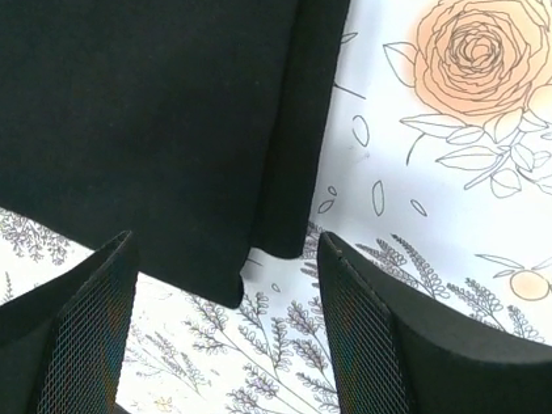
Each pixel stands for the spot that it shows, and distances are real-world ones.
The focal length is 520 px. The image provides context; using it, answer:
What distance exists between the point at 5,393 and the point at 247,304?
16.0cm

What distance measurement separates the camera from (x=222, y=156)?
190 mm

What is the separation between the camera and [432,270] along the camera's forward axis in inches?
7.32

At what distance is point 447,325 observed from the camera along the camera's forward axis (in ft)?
0.28

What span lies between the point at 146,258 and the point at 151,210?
24 millimetres

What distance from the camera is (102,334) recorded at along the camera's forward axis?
0.356ft

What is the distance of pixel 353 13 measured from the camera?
163 millimetres

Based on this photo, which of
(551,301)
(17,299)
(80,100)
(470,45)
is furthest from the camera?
(80,100)

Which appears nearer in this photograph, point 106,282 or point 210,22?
point 106,282

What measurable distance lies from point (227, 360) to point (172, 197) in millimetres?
85

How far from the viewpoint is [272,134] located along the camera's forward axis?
183 mm

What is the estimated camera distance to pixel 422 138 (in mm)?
170

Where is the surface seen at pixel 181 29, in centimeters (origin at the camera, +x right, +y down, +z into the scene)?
(-3.3, -6.2, 17.4)

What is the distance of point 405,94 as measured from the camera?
0.547 ft

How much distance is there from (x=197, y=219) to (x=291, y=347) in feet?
0.22

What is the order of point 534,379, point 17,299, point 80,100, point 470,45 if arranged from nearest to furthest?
1. point 534,379
2. point 17,299
3. point 470,45
4. point 80,100

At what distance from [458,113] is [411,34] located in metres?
0.03

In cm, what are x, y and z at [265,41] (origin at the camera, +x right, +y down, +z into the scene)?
(-0.4, -5.5, 16.9)

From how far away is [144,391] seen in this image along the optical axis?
26.5 cm

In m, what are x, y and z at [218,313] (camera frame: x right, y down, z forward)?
(-0.026, 0.047, 0.228)

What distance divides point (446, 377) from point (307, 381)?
0.557 feet

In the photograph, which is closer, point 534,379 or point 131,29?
point 534,379

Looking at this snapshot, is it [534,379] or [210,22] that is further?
[210,22]
